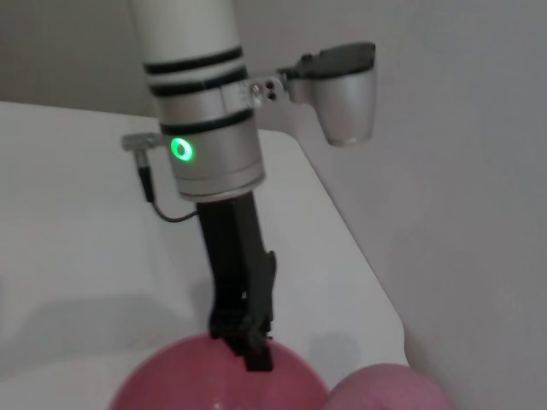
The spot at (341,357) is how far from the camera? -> 0.532m
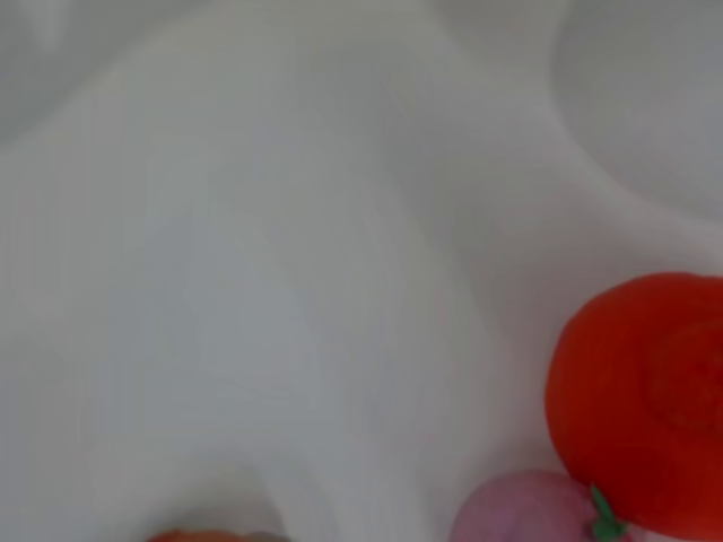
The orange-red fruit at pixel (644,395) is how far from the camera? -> 0.196m
